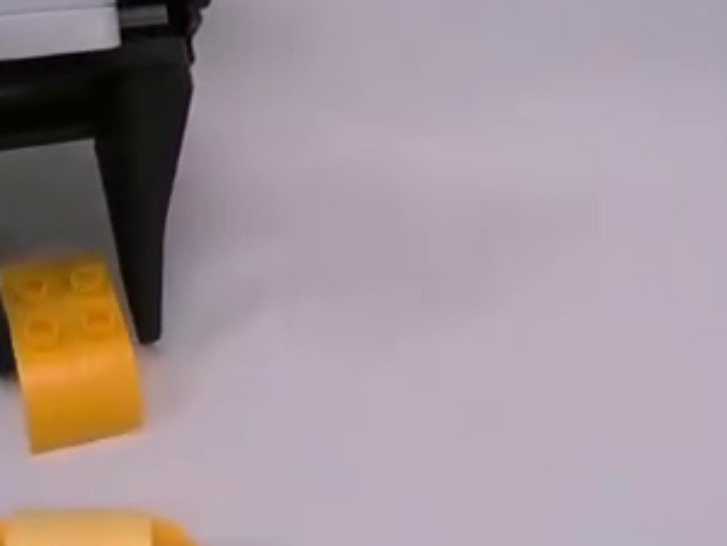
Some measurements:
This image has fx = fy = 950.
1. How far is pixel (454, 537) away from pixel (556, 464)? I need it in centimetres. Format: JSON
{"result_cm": 4.4}
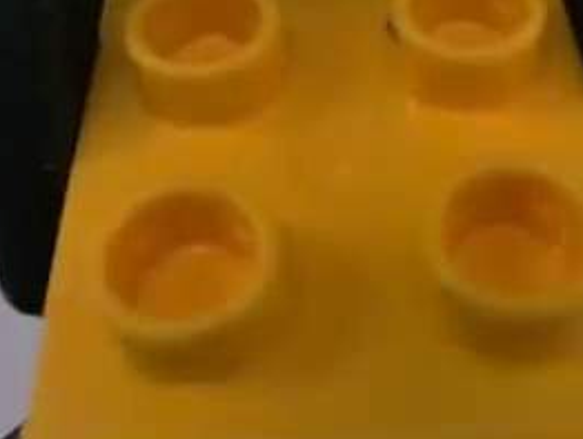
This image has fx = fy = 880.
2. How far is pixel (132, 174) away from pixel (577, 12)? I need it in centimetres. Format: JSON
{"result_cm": 3.3}
